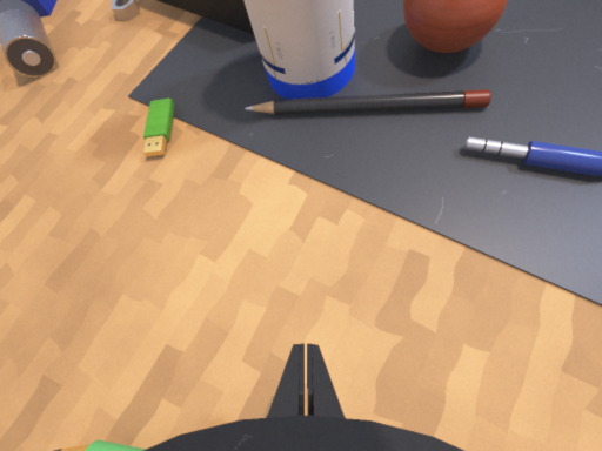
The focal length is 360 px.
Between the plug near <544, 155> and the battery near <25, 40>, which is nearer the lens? plug
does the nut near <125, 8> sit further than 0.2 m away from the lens Yes
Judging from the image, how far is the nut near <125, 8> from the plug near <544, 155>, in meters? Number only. 0.325
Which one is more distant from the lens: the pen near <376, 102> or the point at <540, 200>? pen near <376, 102>
